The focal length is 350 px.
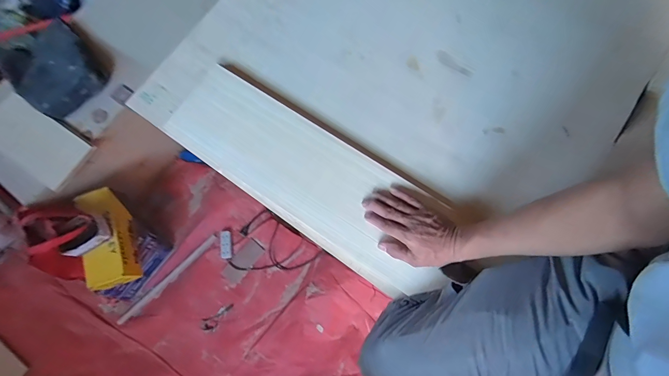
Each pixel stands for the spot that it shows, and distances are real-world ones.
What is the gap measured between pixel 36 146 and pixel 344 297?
1.186 meters

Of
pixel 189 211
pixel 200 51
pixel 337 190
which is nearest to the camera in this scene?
pixel 337 190

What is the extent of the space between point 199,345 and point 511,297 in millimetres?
1254

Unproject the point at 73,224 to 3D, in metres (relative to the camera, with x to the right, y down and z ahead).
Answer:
(-0.829, 0.116, 1.110)

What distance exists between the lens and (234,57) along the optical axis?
78.8 centimetres

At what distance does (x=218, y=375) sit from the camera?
1342 millimetres

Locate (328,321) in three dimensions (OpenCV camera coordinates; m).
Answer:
(-0.023, 0.527, 1.373)

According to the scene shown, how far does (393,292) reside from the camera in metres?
0.641

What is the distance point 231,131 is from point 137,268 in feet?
2.544

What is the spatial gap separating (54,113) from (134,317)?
817 mm

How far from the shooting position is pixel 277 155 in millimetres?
711

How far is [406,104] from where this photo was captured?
0.720m

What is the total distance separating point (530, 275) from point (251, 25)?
756 millimetres

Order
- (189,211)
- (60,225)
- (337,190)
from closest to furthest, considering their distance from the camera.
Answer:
(337,190) → (60,225) → (189,211)

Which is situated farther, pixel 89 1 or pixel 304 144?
pixel 89 1

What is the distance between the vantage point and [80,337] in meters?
1.394

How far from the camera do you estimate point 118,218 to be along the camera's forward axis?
1.240 metres

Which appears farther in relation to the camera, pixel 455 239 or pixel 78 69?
pixel 78 69

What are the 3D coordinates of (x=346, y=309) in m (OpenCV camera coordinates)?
(0.046, 0.481, 1.376)

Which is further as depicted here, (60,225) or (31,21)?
(31,21)

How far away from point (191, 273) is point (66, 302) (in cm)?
51.8

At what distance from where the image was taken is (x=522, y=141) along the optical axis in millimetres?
697

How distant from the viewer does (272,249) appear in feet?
4.753
